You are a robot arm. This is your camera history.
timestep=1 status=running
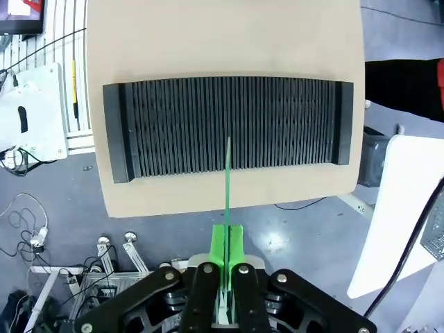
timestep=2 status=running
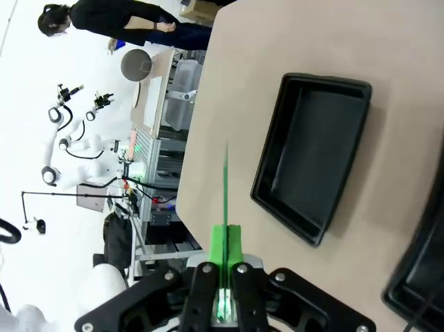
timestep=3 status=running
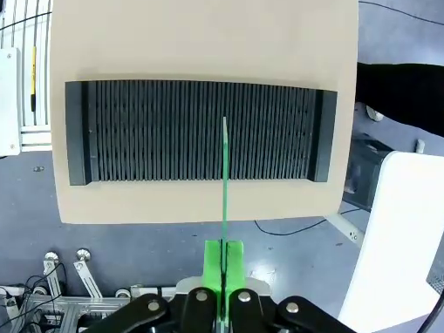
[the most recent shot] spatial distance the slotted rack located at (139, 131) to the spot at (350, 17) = 0.49 m
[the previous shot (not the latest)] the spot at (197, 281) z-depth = 0.09 m
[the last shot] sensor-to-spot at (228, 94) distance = 0.54 m
